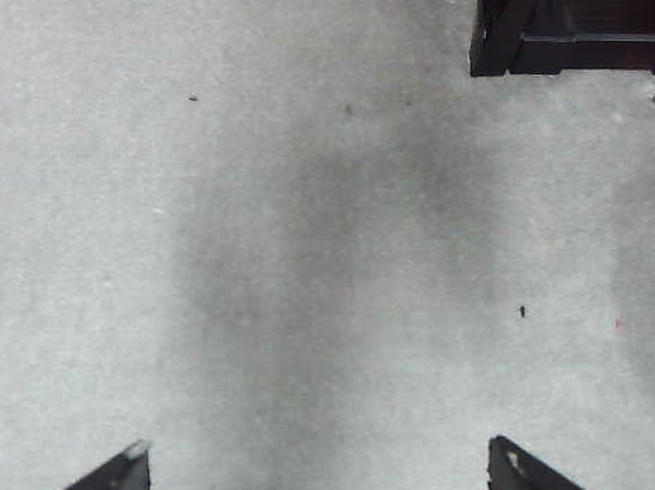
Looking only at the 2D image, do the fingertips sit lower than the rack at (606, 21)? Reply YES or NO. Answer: YES.
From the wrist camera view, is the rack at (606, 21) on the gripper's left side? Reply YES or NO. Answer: NO.
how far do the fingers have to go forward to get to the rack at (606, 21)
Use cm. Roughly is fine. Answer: 23
